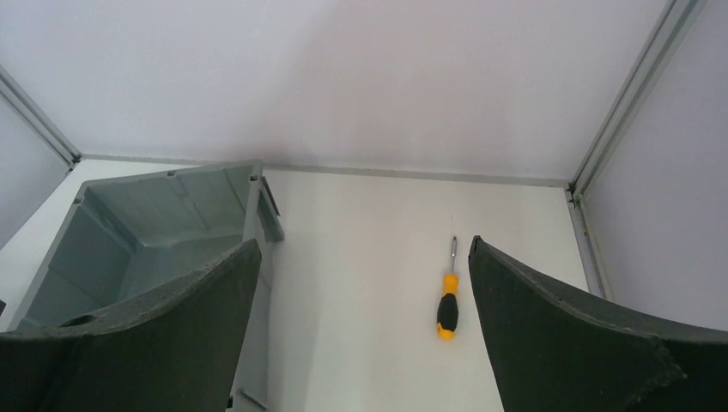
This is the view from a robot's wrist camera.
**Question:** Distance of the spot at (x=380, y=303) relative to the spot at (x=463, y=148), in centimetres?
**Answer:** 34.4 cm

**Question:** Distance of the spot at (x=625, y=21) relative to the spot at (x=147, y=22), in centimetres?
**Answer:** 75.1 cm

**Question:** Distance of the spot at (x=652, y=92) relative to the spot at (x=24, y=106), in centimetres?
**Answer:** 119.4 cm

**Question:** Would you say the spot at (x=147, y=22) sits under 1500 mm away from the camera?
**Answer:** yep

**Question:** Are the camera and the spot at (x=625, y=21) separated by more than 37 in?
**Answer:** nope

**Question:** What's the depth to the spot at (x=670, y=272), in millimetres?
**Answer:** 488 mm

